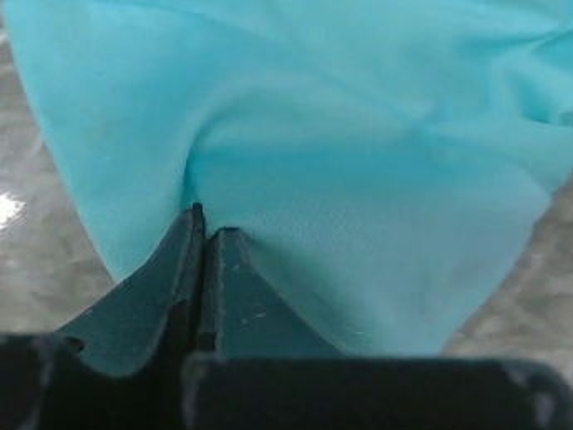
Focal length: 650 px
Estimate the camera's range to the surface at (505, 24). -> The camera is 0.211 meters from the surface at (505, 24).
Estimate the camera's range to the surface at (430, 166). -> The camera is 0.199 meters from the surface at (430, 166).
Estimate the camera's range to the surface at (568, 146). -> The camera is 0.218 meters from the surface at (568, 146).
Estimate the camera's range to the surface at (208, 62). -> The camera is 0.188 meters from the surface at (208, 62).
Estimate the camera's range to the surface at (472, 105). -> The camera is 0.212 meters from the surface at (472, 105).
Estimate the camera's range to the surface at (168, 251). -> The camera is 0.116 meters from the surface at (168, 251).
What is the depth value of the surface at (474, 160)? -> It's about 0.205 meters away.
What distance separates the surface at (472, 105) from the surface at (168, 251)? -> About 0.132 meters.
